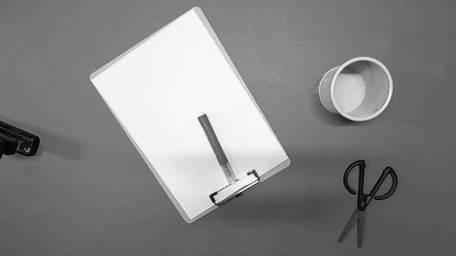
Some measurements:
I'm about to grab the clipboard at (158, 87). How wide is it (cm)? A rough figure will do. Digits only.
22
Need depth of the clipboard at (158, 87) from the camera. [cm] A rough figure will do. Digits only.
54
